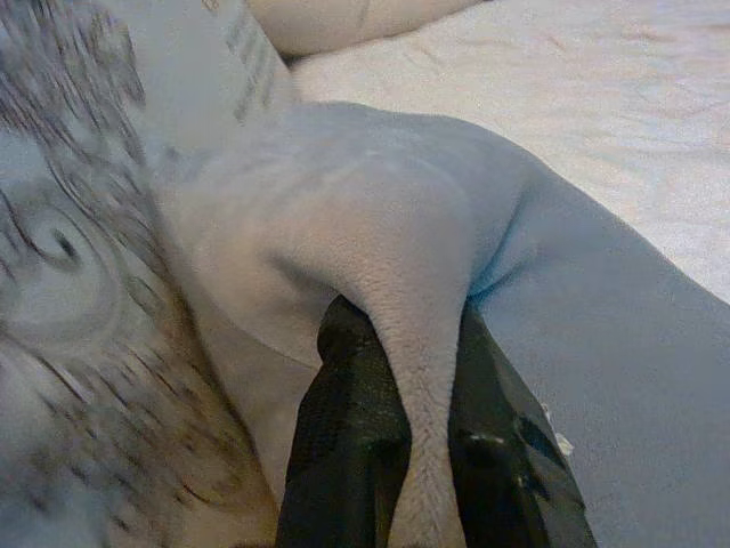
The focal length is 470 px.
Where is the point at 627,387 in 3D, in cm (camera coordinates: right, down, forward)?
(5.5, 2.4, 9.8)

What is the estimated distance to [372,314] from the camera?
0.225ft

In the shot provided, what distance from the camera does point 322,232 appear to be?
0.278ft

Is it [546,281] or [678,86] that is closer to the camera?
[546,281]

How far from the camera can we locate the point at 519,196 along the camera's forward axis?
121 millimetres

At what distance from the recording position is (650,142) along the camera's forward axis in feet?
1.61

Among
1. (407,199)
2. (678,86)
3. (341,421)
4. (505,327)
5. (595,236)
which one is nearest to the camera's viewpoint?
(341,421)

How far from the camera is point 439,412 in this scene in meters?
0.06

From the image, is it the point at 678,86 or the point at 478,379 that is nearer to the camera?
the point at 478,379

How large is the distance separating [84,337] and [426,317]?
128mm

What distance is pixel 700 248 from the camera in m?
0.37

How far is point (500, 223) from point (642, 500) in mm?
61

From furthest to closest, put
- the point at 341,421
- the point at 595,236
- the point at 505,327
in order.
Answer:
1. the point at 595,236
2. the point at 505,327
3. the point at 341,421

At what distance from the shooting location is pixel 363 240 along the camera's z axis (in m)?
0.08

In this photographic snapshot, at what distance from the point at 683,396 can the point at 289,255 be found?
8.7 centimetres

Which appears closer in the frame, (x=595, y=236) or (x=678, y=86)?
(x=595, y=236)

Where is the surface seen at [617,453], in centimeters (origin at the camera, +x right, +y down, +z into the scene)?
(4.5, 3.3, 8.5)

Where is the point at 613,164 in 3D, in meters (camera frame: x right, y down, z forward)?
(0.249, -0.113, 0.476)

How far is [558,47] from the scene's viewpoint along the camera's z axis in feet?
2.44

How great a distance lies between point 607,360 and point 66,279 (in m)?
0.16

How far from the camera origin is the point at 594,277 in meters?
0.12

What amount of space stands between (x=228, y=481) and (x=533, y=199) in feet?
0.49
